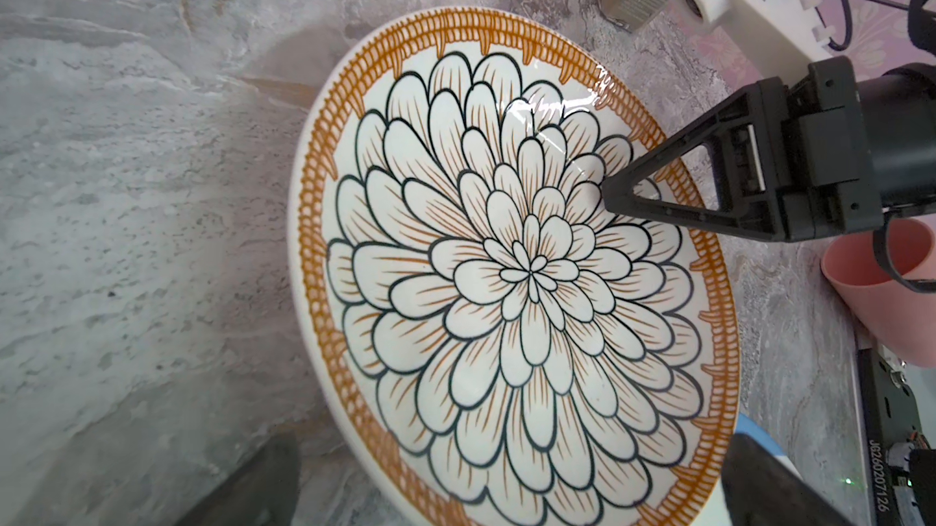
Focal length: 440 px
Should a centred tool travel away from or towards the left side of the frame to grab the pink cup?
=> Away from.
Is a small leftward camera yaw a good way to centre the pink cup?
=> No.
